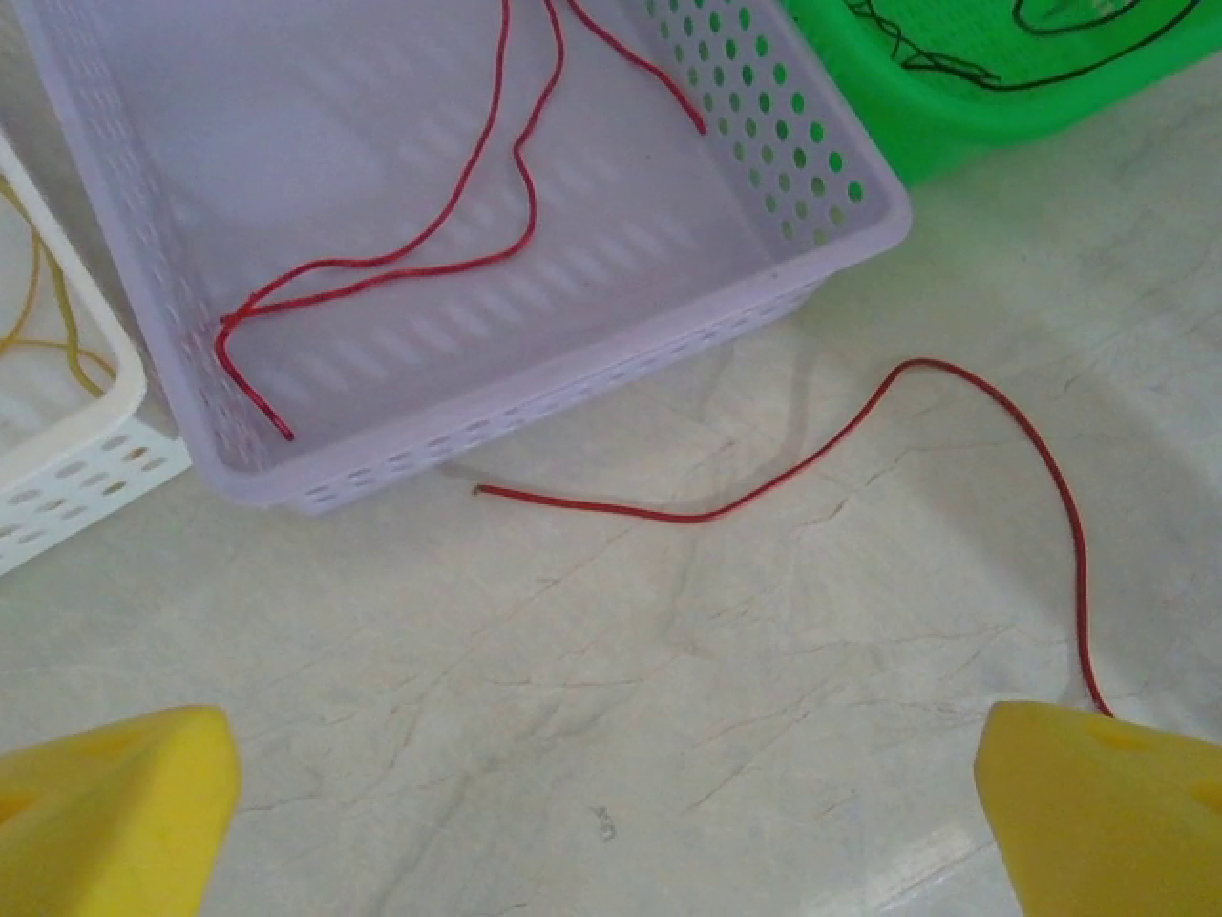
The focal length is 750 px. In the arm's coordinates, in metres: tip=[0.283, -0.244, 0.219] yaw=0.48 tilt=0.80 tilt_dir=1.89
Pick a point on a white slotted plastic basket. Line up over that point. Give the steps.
White slotted plastic basket: pixel (252, 138)
Where the gripper would land: (515, 729)
Gap right in the picture ~ -0.124 m
Gap up in the picture ~ 0.246 m
Picture right, in the arm's axes = (cos(yaw), sin(yaw)) = (cos(0.48), sin(0.48)) = (0.887, 0.462)
Picture up, in the arm's axes = (-sin(yaw), cos(yaw)) = (-0.462, 0.887)
Move = gap right * picture right + gap up * picture up = -0.124 * (0.887, 0.462) + 0.246 * (-0.462, 0.887) = (-0.224, 0.161) m
Target = tip + move = (0.283, -0.244) + (-0.224, 0.161) = (0.059, -0.083) m
Distance to move = sqrt((-0.224)**2 + 0.161**2) = 0.276 m
Lined up to begin with (within 0.02 m)? 0.276 >= 0.02, so no
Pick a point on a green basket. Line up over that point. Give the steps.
Green basket: pixel (930, 123)
Where the gripper would land: (515, 729)
Gap right in the picture ~ 0.138 m
Gap up in the picture ~ 0.206 m
Picture right, in the arm's axes = (cos(yaw), sin(yaw)) = (cos(0.48), sin(0.48)) = (0.887, 0.462)
Picture up, in the arm's axes = (-sin(yaw), cos(yaw)) = (-0.462, 0.887)
Move = gap right * picture right + gap up * picture up = 0.138 * (0.887, 0.462) + 0.206 * (-0.462, 0.887) = (0.027, 0.246) m
Target = tip + move = (0.283, -0.244) + (0.027, 0.246) = (0.310, 0.002) m
Distance to move = sqrt(0.027**2 + 0.246**2) = 0.247 m
Lined up to begin with (within 0.02 m)? 0.247 >= 0.02, so no
